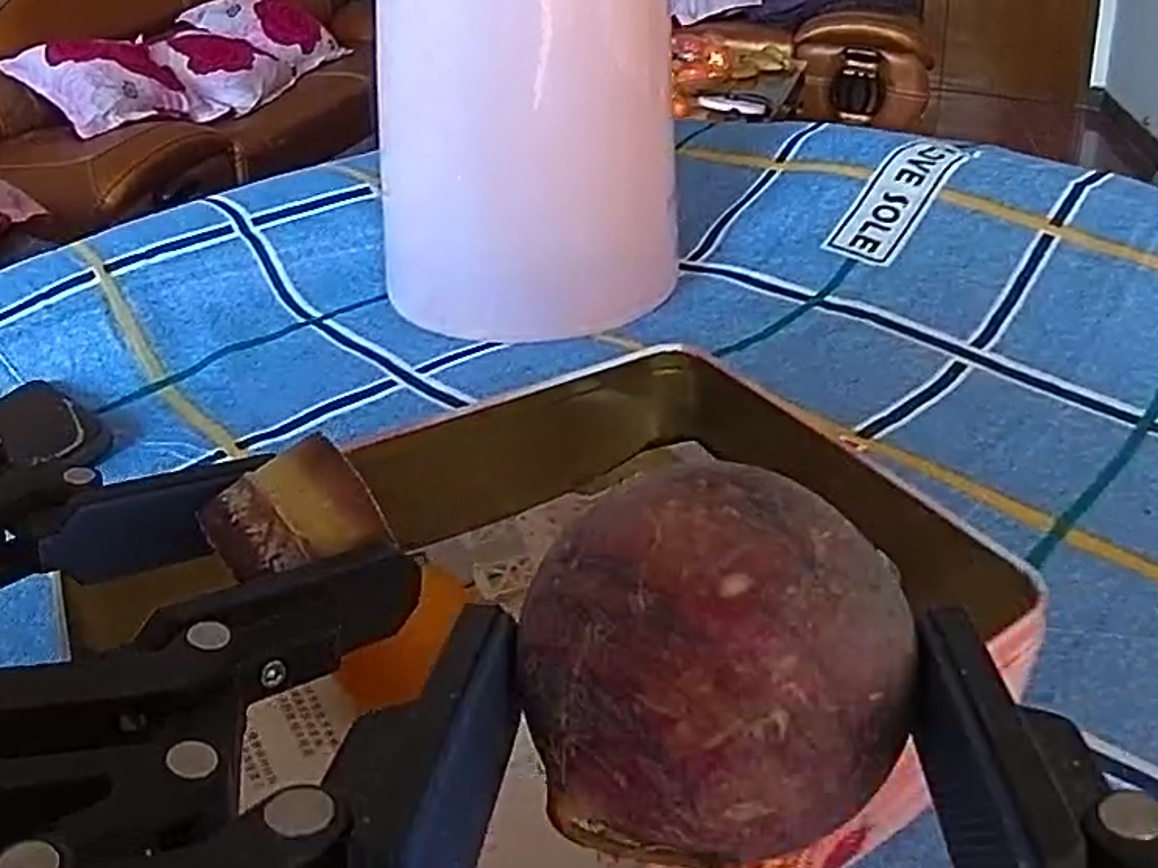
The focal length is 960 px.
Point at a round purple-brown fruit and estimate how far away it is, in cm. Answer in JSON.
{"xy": [717, 684], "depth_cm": 9.4}
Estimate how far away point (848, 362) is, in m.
0.384
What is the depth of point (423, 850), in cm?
7.6
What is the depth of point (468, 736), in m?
0.093
